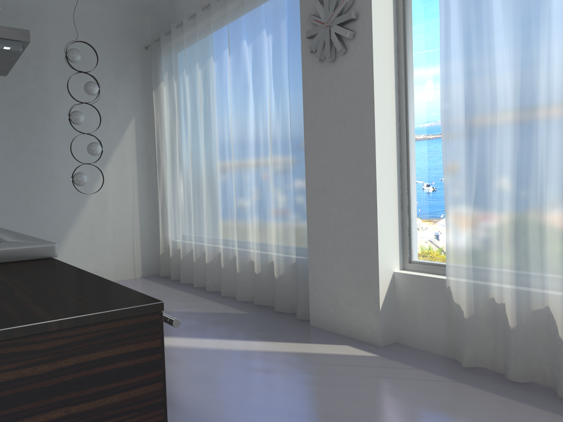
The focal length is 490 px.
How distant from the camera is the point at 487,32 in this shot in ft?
8.88

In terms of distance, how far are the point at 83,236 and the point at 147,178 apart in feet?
3.64

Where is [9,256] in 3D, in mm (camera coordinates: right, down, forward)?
(-1028, 171, 1843)

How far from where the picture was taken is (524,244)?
2.57 metres

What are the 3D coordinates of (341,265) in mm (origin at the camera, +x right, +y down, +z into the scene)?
(445, 400, 3601)

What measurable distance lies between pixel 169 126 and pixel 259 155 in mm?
2008

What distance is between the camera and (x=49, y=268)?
1.63 meters

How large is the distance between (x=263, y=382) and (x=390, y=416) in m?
0.77

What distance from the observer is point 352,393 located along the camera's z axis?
2.59m

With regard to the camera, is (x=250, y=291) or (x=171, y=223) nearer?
(x=250, y=291)

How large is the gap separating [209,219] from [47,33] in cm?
302

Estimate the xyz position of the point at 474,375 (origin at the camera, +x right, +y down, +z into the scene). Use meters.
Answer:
(1.10, 0.94, 2.78)

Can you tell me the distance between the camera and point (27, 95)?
18.7 feet

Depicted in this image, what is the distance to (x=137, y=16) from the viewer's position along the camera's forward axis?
6.47 m

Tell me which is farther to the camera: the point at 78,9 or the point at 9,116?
the point at 78,9

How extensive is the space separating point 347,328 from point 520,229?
1491 mm

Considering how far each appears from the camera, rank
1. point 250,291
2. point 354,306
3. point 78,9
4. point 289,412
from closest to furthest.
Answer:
point 289,412 < point 354,306 < point 250,291 < point 78,9

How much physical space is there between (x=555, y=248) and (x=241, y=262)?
2.97 m

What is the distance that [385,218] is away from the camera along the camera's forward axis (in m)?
3.34

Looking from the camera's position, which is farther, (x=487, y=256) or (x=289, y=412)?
(x=487, y=256)

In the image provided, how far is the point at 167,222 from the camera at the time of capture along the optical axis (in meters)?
6.33

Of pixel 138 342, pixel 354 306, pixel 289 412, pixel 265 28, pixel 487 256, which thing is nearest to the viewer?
pixel 138 342

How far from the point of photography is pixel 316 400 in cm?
251
